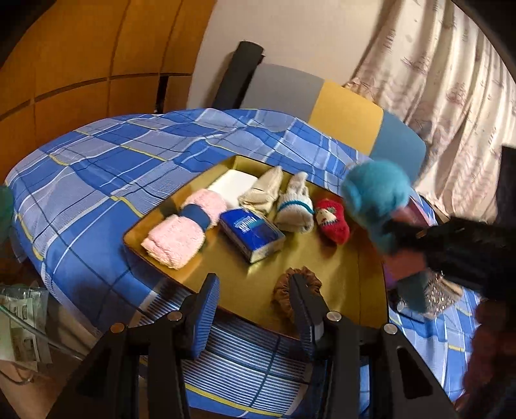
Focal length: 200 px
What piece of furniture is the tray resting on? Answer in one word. Bed
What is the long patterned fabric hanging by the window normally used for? Covering the window
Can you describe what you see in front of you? A shallow wooden tray sits on a bed with a blue and white patterned cover, holding a rolled pink item, a blue packet, a brown object and several other small soft items. Dark gripper fingers are at the bottom of the view, and a blurry dark arm on the right is near a teal, fluffy-looking item. Pillows, a patterned curtain and wooden panels are in the background.
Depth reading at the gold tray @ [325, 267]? 260 mm
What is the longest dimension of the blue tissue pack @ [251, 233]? 75 mm
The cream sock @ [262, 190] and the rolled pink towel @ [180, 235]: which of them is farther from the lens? The cream sock
